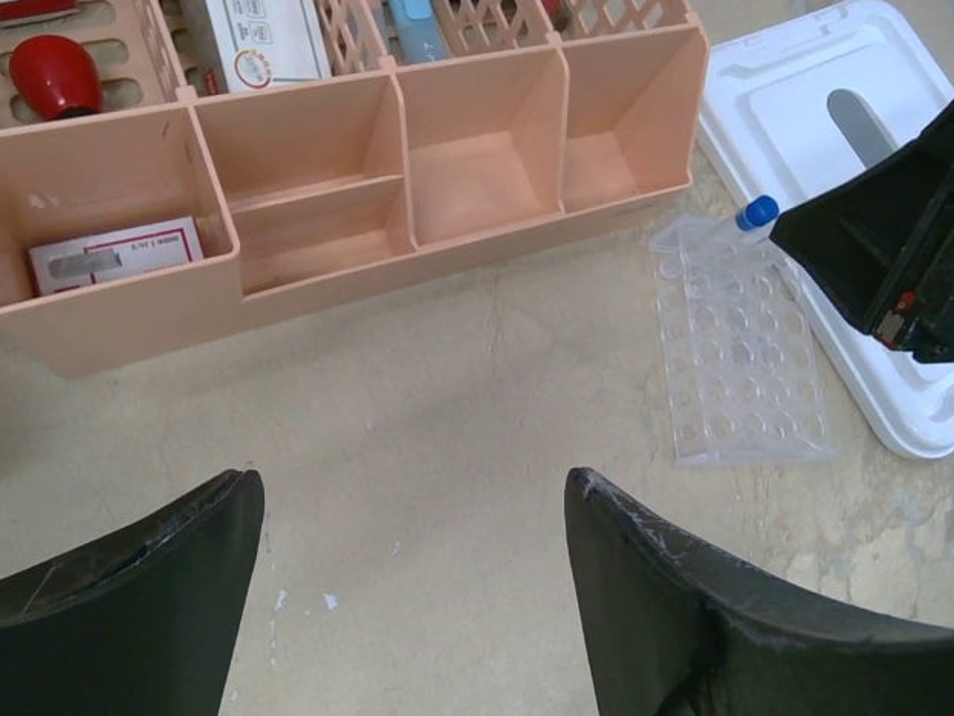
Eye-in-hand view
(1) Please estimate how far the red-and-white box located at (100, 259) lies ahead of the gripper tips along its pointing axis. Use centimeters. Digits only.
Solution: 14.8
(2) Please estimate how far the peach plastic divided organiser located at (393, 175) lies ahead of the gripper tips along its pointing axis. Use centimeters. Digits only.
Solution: 17.2
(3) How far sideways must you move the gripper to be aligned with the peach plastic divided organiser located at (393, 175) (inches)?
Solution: 0.6 to the left
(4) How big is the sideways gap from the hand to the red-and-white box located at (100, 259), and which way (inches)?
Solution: 5.6 to the left
